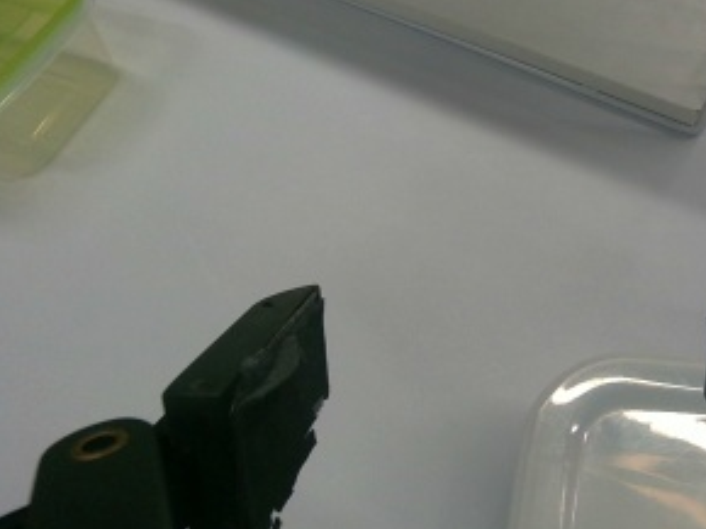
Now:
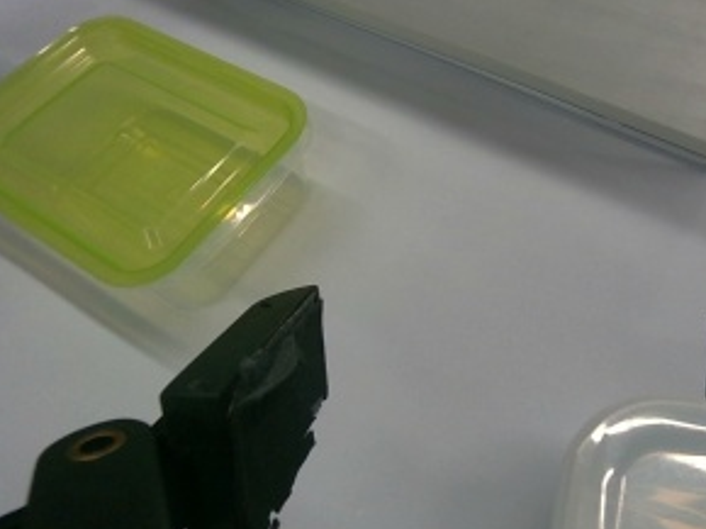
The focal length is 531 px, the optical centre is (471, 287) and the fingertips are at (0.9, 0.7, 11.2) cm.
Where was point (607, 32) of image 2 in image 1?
out of view
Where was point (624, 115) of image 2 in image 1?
[601, 82]
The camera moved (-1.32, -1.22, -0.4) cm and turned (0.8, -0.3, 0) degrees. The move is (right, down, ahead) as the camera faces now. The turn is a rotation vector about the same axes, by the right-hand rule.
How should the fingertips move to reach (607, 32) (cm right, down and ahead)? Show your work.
Match in image 1: out of view, so can't triangulate
Estimated depth ≈ 29.6 cm
Right of the camera = (x - centre x) * depth / focal length = (607 - 471) * 29.6 / 531 = 7.6 cm
Down from the camera = (y - centre y) * depth / focal length = (32 - 287) * 29.6 / 531 = -14.2 cm
From the fingertips = (right, down, depth) - fingertips = (7.6, -14.2, 29.6) - (0.9, 0.7, 11.2) = (6.7, -14.9, 18.4) cm
If I closed now, would that point be between the fingertips? no
